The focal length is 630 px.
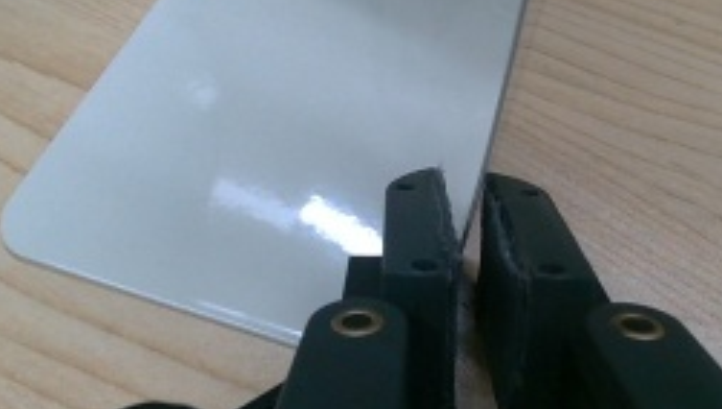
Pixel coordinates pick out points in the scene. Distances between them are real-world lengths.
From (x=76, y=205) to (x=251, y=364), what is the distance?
0.048 m

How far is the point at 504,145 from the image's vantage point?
0.127 meters

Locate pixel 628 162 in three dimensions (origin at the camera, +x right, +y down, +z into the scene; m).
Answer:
(0.055, -0.009, 0.123)

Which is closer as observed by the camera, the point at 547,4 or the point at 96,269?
the point at 96,269

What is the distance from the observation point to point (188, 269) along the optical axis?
0.116m

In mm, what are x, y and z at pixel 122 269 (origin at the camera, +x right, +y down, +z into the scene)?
(-43, 12, 117)

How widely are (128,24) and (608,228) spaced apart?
117mm

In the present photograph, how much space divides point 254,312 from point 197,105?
0.164 feet

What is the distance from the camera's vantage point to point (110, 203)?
124 mm

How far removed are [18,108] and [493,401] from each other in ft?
0.377

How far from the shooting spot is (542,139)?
127mm

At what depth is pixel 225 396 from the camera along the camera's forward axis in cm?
10.4

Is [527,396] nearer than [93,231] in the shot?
Yes

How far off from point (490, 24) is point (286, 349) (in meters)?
0.087

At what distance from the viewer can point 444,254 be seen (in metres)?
0.079

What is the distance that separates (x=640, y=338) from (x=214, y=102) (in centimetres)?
10.0

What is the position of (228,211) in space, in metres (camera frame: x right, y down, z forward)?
(-0.025, 0.001, 0.122)

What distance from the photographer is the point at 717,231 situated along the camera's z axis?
0.114m

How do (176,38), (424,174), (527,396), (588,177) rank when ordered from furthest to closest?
1. (176,38)
2. (588,177)
3. (424,174)
4. (527,396)

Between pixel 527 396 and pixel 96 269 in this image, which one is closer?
pixel 527 396

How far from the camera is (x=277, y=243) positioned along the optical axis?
0.118 m

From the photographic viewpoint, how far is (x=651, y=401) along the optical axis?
5.6cm

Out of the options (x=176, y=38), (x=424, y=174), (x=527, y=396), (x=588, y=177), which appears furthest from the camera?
(x=176, y=38)
